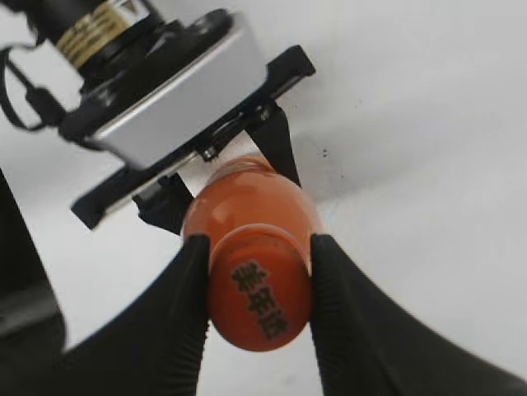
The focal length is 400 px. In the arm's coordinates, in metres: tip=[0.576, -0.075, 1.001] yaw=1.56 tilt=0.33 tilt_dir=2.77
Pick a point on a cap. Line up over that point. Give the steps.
Cap: pixel (259, 301)
Where the gripper would land: (261, 267)
Error right in the picture ≈ -0.003 m
Error up in the picture ≈ -0.005 m
Picture right, in the arm's axes = (cos(yaw), sin(yaw)) = (cos(1.56), sin(1.56)) = (0.011, 1.000)
Picture up, in the arm's axes = (-sin(yaw), cos(yaw)) = (-1.000, 0.011)
Move = error right × picture right + error up × picture up = -0.003 × (0.011, 1.000) + (-0.005) × (-1.000, 0.011) = (0.005, -0.003) m
Target = tip + move = (0.576, -0.075) + (0.005, -0.003) = (0.581, -0.078) m
Distance to move = √(0.005² + (-0.003)²) = 0.006 m
Lined up already (within 0.02 m)? 0.006 < 0.02, so yes
